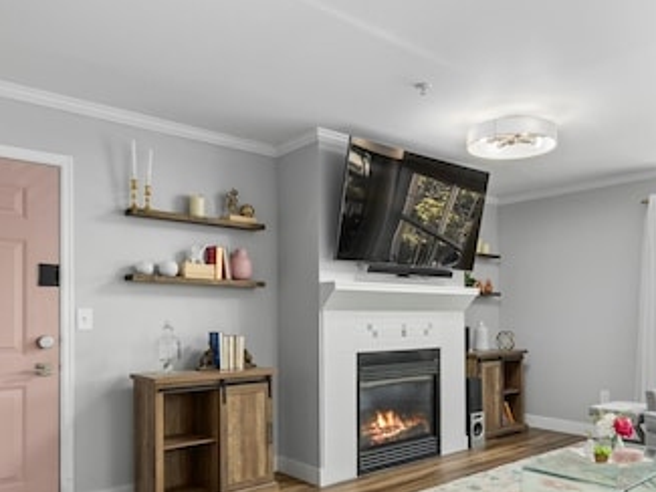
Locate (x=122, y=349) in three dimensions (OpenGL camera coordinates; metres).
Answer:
(-1.24, -0.65, -3.62)

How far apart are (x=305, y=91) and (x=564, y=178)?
2.92 meters

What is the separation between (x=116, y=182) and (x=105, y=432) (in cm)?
152

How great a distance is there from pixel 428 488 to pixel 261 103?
263 centimetres

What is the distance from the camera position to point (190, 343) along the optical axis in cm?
387

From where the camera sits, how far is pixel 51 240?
3460 millimetres

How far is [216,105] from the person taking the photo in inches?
142

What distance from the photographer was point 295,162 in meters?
4.26

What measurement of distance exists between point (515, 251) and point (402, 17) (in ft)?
12.4

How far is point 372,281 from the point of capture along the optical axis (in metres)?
4.25

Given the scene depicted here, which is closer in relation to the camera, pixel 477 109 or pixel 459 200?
pixel 477 109

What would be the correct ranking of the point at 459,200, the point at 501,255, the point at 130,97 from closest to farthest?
the point at 130,97, the point at 459,200, the point at 501,255

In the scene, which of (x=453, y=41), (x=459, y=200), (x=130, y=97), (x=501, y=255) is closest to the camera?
(x=453, y=41)

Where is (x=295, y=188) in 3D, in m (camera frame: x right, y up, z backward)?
(-0.21, 0.39, -4.24)

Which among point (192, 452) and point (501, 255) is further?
point (501, 255)

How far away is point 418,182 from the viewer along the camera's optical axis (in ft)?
13.8

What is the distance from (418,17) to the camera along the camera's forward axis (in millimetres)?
2524

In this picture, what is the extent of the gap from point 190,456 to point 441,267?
7.60 feet

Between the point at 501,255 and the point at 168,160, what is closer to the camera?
the point at 168,160

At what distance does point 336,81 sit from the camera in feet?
10.5

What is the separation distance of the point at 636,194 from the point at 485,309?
1.79 meters

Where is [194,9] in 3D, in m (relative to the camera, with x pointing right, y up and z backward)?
(-0.52, 0.95, -2.55)

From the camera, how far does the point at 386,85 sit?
3246 millimetres
